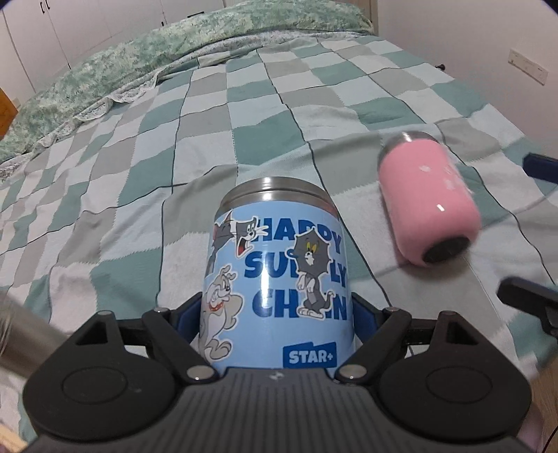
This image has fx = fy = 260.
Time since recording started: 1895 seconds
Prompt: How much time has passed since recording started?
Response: 1895 seconds have passed since recording started.

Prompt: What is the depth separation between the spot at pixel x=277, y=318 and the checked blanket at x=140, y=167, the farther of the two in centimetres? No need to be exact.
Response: 29

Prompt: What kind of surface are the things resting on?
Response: They are on a cloth with a green, grey and white checked pattern.

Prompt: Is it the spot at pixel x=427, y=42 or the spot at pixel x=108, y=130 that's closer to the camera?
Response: spot at pixel x=108, y=130

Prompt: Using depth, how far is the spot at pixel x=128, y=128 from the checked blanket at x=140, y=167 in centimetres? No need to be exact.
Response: 21

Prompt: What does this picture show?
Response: A black gripper is around a blue cylindrical container with cartoon cat and mouse pictures, with a pink cylindrical object lying nearby on a checked cloth.

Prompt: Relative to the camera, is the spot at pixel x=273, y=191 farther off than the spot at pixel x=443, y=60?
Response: No.

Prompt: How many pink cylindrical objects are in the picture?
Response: There is one pink cylindrical object.

